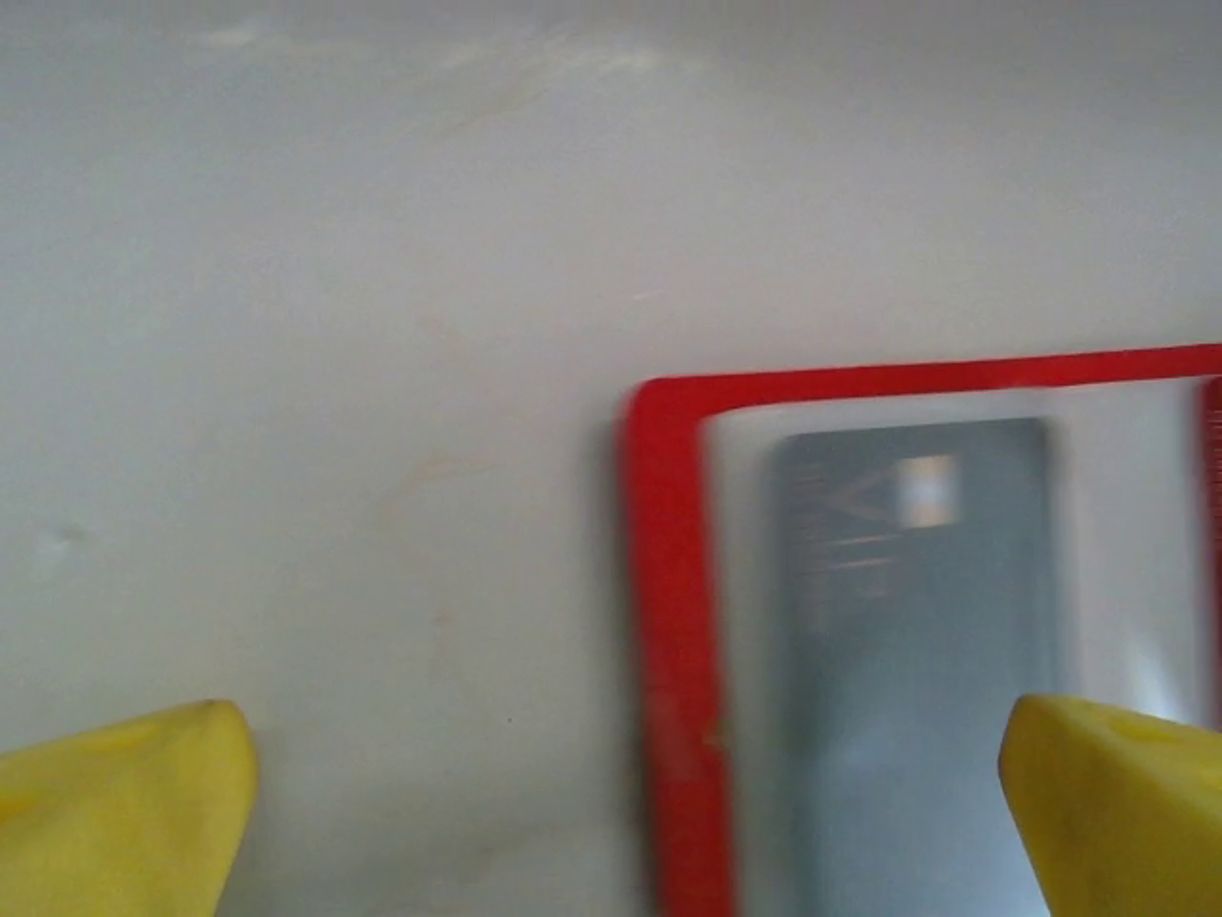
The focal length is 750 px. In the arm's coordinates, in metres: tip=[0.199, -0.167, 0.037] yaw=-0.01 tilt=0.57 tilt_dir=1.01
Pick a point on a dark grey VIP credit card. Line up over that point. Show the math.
Dark grey VIP credit card: at (919, 545)
Where the gripper would land: (576, 688)
Error right in the image: about 0.059 m
Error up in the image: about 0.021 m
Image right, in the arm's axes = (cos(yaw), sin(yaw)) = (cos(-0.01), sin(-0.01)) = (1.000, -0.010)
Image up, in the arm's axes = (-sin(yaw), cos(yaw)) = (0.010, 1.000)
Move = error right * image right + error up * image up = 0.059 * (1.000, -0.010) + 0.021 * (0.010, 1.000) = (0.059, 0.020) m
Target = tip + move = (0.199, -0.167) + (0.059, 0.020) = (0.258, -0.147) m
Length of the move = sqrt(0.059^2 + 0.020^2) = 0.062 m
Lined up before moving (within 0.02 m)? 0.062 >= 0.02, so no
